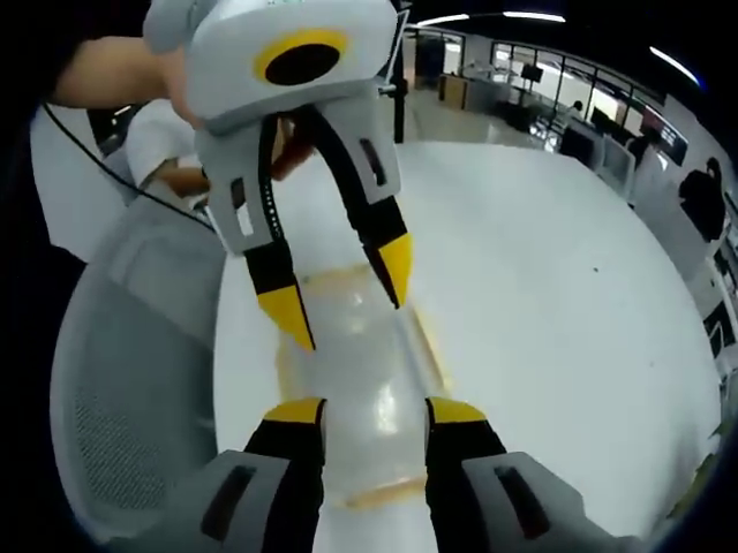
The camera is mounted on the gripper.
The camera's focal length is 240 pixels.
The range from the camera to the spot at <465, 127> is 285 cm.
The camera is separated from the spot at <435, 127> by 272 cm.
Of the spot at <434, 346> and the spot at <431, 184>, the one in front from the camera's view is the spot at <434, 346>.
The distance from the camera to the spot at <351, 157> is 11 cm.
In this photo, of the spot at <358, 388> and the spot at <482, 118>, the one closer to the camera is the spot at <358, 388>.
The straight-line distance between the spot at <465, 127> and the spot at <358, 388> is 380 cm.
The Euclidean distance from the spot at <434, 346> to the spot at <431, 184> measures 32 cm.
